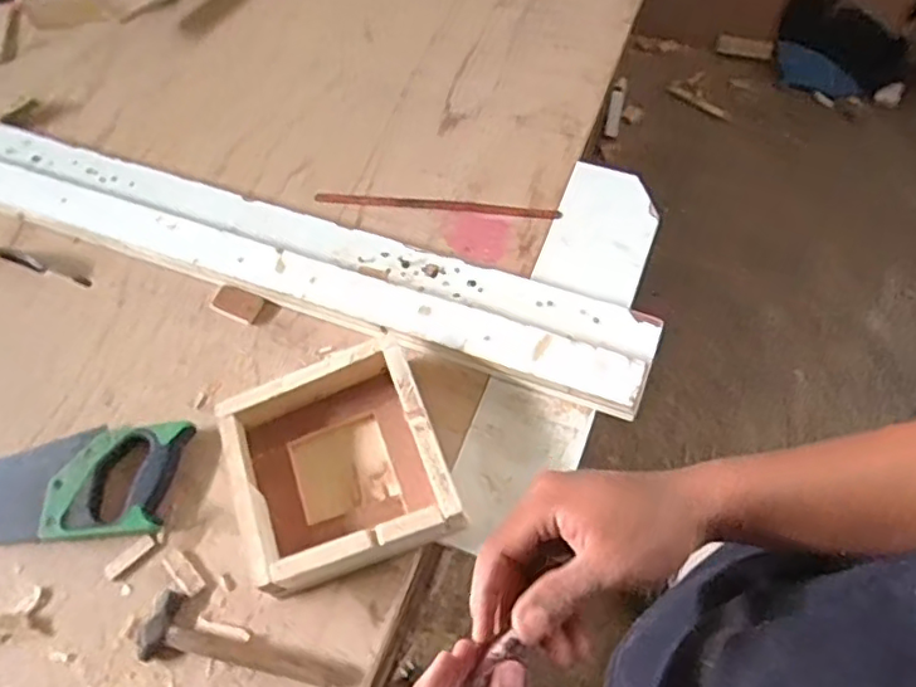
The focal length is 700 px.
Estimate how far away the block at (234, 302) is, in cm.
81.1
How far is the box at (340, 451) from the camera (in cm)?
68.8
